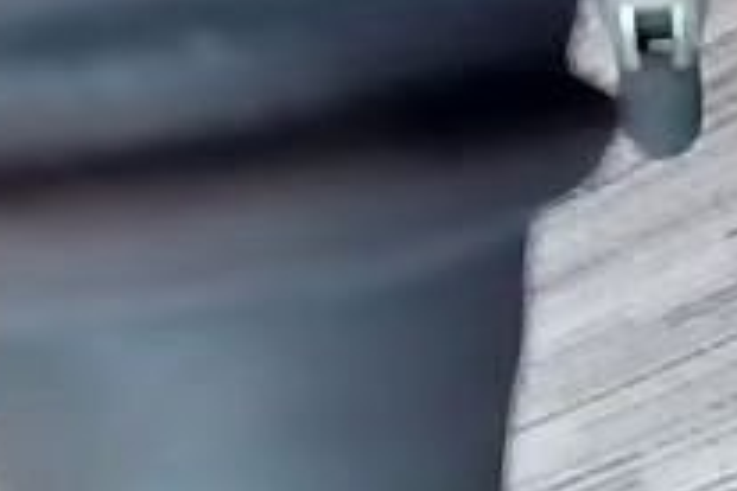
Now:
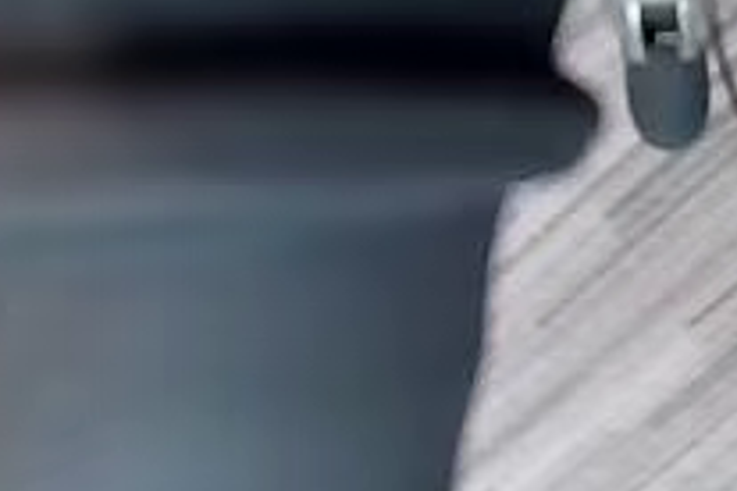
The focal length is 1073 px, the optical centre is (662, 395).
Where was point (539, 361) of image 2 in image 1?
[576, 230]
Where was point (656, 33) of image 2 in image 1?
on the gripper
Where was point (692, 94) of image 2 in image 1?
on the gripper
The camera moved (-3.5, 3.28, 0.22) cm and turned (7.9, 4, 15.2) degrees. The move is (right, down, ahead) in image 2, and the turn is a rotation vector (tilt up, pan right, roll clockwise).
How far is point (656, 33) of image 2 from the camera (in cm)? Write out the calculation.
Same point in image 1: it moves with the camera, so can't triangulate
Estimated depth ≈ 14.2 cm
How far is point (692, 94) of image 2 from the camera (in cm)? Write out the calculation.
Same point in image 1: it moves with the camera, so can't triangulate
Estimated depth ≈ 16.1 cm
